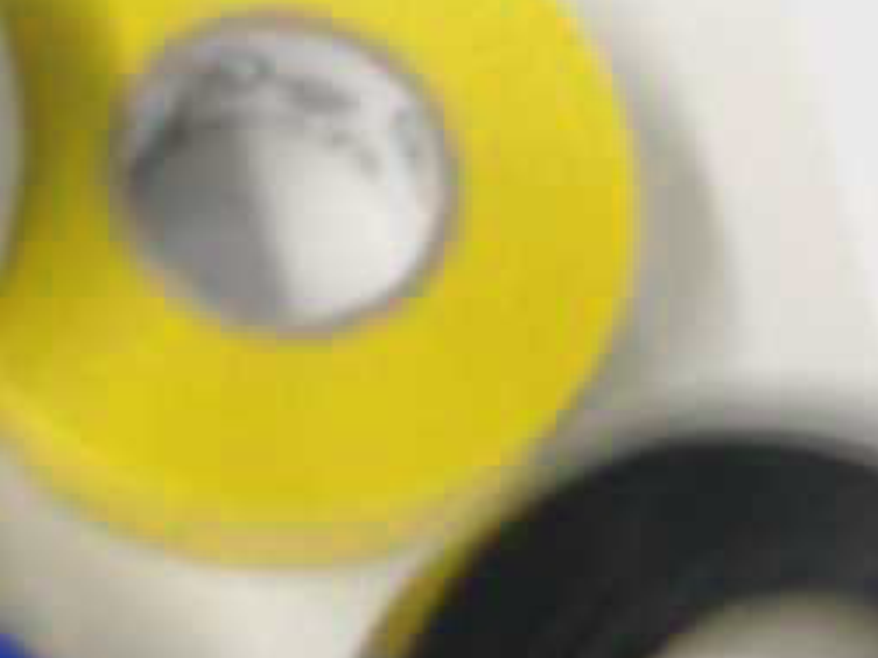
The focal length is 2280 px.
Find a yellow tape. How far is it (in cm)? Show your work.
Location: (225, 439)
Opposite edges: (26, 196), (634, 225)
Size in the image = sqrt((634 - 26)**2 + (225 - 196)**2) = 609 px
Actual size ~ 6.3 cm
Depth = focal length * actual size / size in the image = 2280 * 6.3 / 609 = 23.6 cm
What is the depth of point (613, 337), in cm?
25.7
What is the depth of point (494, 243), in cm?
23.7
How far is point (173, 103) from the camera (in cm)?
23.5
